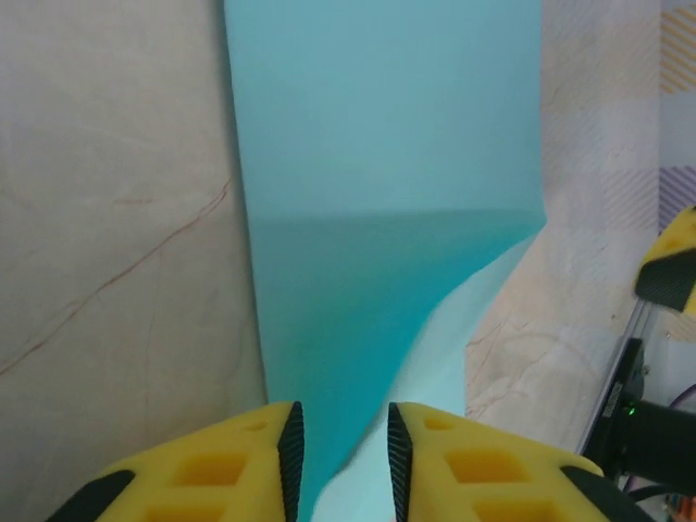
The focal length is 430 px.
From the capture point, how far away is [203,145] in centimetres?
8.5

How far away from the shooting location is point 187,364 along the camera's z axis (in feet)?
0.28

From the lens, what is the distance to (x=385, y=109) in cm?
12.3

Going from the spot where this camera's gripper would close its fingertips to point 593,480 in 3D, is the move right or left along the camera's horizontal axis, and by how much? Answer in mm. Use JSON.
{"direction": "right", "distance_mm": 35}

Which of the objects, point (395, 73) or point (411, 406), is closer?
point (411, 406)

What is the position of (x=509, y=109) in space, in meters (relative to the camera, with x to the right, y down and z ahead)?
(0.073, -0.067, 0.185)

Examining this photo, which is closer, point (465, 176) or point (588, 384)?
point (465, 176)

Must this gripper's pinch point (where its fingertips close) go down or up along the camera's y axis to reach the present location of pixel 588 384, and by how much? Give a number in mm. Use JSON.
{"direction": "down", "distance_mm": 57}

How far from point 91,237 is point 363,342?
7.7cm

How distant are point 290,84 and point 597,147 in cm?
26.8

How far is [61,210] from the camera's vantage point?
0.07 m

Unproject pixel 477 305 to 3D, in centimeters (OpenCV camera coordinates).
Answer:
(5.6, 1.8, 17.6)

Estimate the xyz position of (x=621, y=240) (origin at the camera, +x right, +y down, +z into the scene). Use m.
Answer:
(0.239, -0.018, 0.361)

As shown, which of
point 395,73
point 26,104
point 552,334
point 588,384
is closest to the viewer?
point 26,104

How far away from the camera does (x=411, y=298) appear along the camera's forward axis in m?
0.14

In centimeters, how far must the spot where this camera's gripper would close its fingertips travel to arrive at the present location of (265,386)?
2.1

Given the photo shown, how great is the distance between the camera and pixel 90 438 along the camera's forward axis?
0.244 feet

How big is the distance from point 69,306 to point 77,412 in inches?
0.74

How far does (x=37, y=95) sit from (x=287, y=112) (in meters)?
0.05

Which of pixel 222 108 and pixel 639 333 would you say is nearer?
pixel 222 108

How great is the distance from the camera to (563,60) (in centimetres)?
22.8

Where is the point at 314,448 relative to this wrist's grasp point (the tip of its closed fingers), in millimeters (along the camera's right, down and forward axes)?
(-8, 15, 21)

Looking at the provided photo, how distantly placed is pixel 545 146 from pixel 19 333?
22.8 cm

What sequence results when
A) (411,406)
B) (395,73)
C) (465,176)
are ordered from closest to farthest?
(411,406)
(395,73)
(465,176)

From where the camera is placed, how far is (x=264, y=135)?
3.74 inches

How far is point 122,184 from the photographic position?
7.5cm

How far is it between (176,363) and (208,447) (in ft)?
0.07
